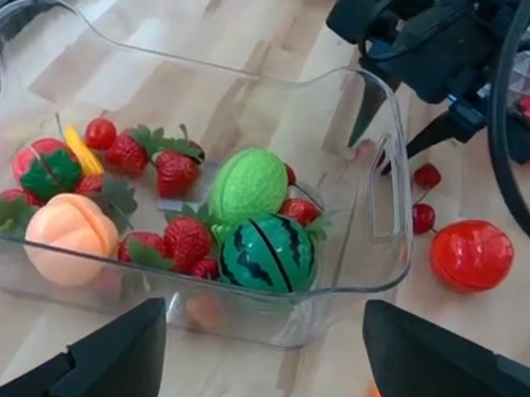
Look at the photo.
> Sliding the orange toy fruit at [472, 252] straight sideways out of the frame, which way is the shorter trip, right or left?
Right
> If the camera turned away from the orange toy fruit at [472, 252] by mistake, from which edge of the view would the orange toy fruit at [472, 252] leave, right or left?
Right
